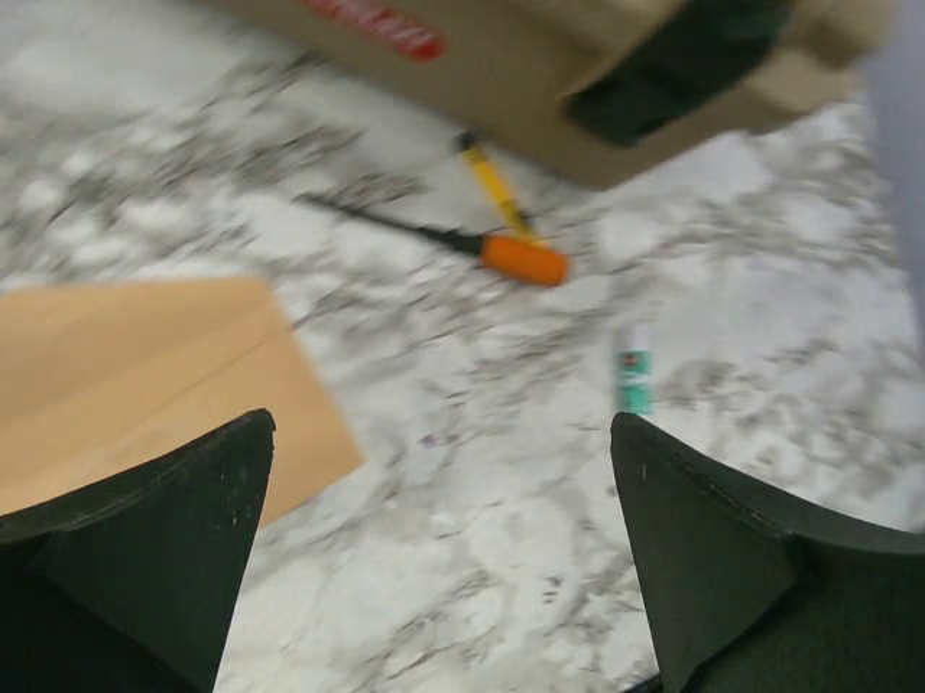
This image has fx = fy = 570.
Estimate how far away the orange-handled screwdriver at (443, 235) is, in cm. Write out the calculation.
Physical size ≈ 17.9 cm
Endpoints: (309, 193), (565, 273)
Size in pixels = sqrt((565 - 309)^2 + (273 - 193)^2) = 268 px
Distance = focal length * physical size / size in pixels = 570 * 17.9 / 268 = 38.1 cm
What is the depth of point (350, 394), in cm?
35.1
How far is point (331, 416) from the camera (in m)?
0.344
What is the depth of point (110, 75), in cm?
31.7
